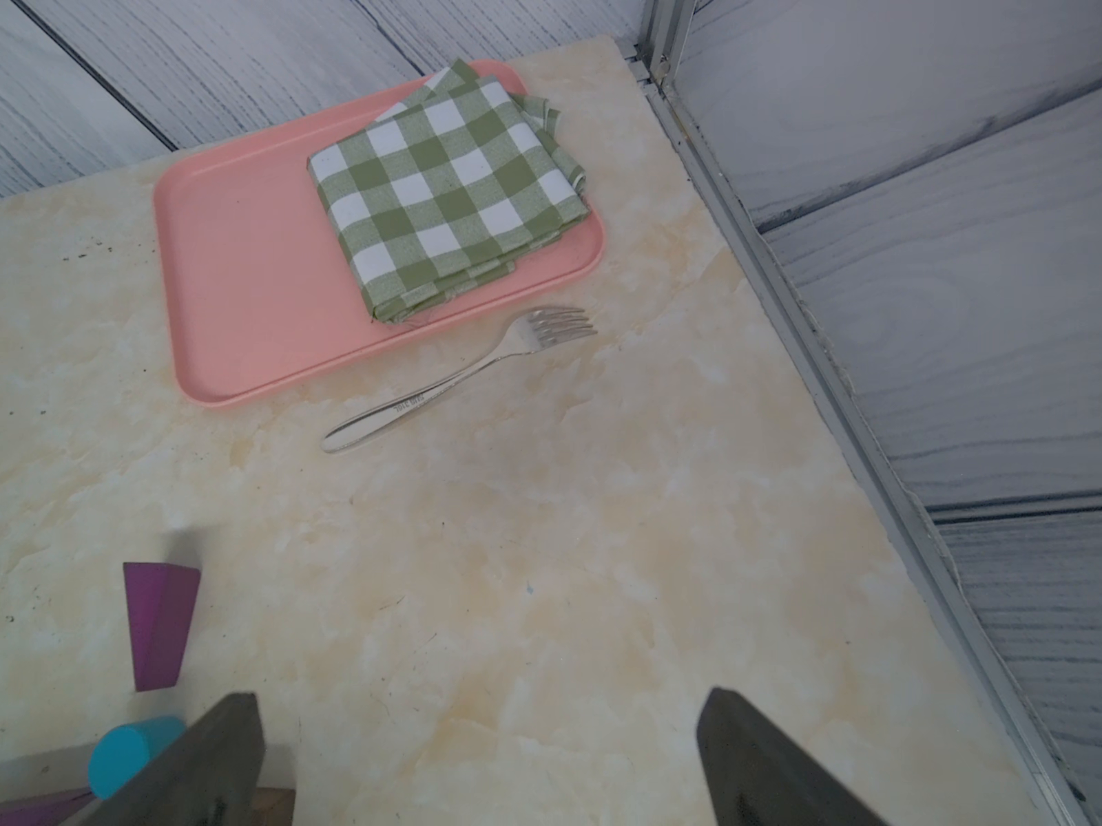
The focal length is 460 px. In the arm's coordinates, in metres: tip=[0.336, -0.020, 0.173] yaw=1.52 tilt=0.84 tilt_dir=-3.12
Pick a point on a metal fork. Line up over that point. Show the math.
Metal fork: pixel (460, 380)
Going straight down, the gripper lands at: (509, 662)
Offset right in the image: about -0.030 m
Offset up in the image: about 0.156 m
Image right, in the arm's axes = (cos(yaw), sin(yaw)) = (cos(1.52), sin(1.52)) = (0.051, 0.999)
Image up, in the arm's axes = (-sin(yaw), cos(yaw)) = (-0.999, 0.051)
Move = offset right * image right + offset up * image up = -0.030 * (0.051, 0.999) + 0.156 * (-0.999, 0.051) = (-0.157, -0.022) m
New position = tip + move = (0.336, -0.020) + (-0.157, -0.022) = (0.179, -0.042) m
Distance to move = sqrt((-0.157)^2 + (-0.022)^2) = 0.159 m
Lined up to begin with (within 0.02 m)? 0.159 >= 0.02, so no
